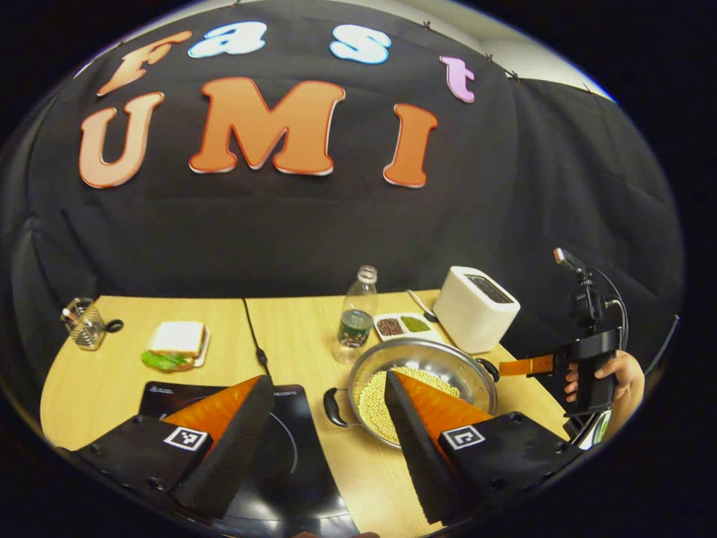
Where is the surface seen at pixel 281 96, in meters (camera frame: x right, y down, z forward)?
(-0.149, -0.435, 0.368)

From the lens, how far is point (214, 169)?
415 mm

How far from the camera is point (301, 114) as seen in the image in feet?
1.34

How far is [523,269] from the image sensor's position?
2.297 ft

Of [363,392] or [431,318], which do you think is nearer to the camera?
[363,392]

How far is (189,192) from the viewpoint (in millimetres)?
419

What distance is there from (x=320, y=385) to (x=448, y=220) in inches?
24.50

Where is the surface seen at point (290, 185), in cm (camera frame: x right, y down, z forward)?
(-15.0, -21.9, 49.7)

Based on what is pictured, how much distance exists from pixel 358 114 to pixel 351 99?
48 millimetres

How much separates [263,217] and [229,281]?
22.9 cm

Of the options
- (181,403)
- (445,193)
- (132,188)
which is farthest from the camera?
(445,193)

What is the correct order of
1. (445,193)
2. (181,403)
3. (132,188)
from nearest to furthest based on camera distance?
(181,403), (132,188), (445,193)

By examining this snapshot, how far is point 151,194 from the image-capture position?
1.243 ft

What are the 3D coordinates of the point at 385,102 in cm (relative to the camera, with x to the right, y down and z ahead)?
(8.6, -46.0, 44.3)

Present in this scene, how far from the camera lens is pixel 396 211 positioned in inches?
24.32

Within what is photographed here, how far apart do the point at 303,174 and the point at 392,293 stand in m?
0.49

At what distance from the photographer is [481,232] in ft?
2.51

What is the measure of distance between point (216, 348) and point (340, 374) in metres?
0.27

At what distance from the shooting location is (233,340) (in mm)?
442

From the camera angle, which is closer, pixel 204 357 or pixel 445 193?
pixel 204 357

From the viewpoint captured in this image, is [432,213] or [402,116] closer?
[402,116]

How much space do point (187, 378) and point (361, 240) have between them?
55.9cm

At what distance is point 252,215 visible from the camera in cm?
50.5
